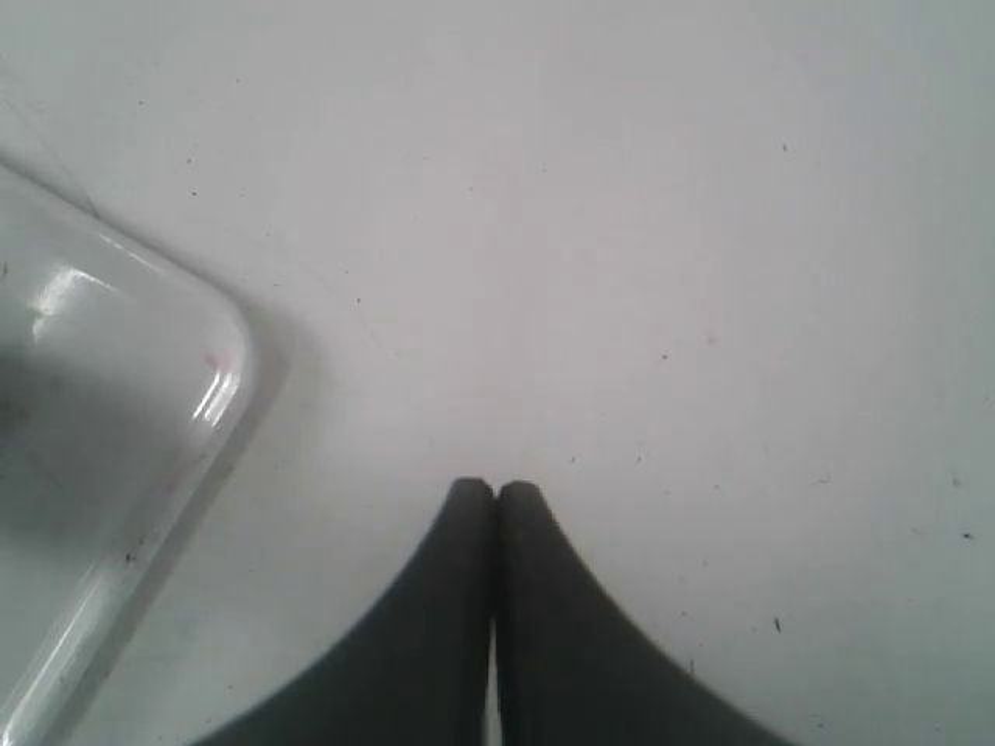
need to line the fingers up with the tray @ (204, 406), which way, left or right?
left
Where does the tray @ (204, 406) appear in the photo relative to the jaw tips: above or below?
above
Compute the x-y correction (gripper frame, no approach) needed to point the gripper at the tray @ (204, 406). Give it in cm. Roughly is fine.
left by 10 and down by 5
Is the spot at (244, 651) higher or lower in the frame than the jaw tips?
lower
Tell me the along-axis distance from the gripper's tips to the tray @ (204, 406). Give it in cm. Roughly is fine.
16
